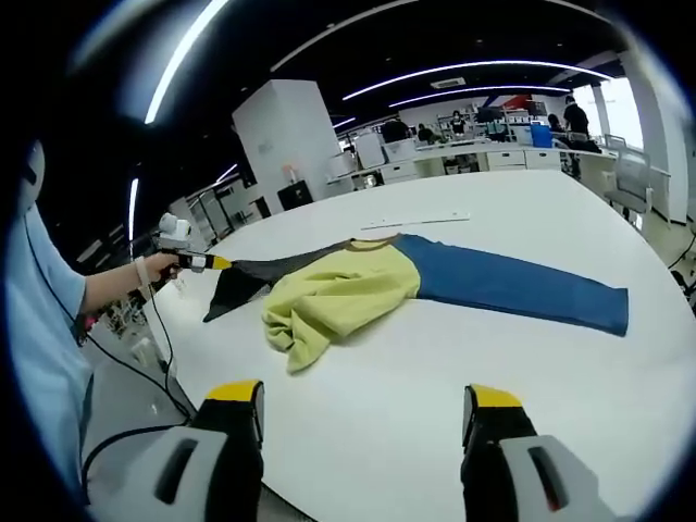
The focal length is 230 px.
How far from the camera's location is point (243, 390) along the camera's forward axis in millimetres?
88

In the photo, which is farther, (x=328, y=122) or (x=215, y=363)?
(x=328, y=122)

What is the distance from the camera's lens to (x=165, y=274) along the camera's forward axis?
0.37m

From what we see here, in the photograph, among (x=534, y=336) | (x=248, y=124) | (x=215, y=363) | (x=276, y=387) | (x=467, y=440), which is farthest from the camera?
(x=248, y=124)

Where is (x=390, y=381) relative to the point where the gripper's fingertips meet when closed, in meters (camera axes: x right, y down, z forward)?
(0.019, 0.042, 0.073)

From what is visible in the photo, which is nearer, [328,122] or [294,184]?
[294,184]

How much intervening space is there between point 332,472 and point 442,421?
0.10 meters

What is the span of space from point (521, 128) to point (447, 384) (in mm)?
2561

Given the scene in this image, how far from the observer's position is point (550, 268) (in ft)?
0.81

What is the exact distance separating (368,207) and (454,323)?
64.2 cm

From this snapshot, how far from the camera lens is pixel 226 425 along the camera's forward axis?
6.1 centimetres

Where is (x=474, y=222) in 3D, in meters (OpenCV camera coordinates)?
(0.252, -0.123, 0.446)

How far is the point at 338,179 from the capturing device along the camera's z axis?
266.9cm

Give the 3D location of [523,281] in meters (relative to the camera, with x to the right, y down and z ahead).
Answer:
(0.220, 0.003, 0.250)

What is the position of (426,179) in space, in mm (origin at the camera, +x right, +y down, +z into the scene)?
(297, -436, 916)

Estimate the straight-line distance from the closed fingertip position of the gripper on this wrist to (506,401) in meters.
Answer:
0.07

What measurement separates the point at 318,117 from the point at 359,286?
11.567 feet

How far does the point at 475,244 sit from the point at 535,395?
0.30 meters

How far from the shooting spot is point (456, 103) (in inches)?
166.21

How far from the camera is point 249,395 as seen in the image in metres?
0.09

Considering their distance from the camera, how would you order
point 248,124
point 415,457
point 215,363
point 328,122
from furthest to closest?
1. point 328,122
2. point 248,124
3. point 215,363
4. point 415,457

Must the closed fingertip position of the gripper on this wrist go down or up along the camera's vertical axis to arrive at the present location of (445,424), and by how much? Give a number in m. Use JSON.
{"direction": "down", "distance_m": 0.060}

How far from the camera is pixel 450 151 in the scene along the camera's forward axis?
2.16 m

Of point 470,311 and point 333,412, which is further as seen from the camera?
point 470,311

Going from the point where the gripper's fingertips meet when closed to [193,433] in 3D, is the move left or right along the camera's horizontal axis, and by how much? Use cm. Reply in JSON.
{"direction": "left", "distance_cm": 6.9}

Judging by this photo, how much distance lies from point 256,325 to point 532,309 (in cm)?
41.5

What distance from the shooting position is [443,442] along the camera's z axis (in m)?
0.13
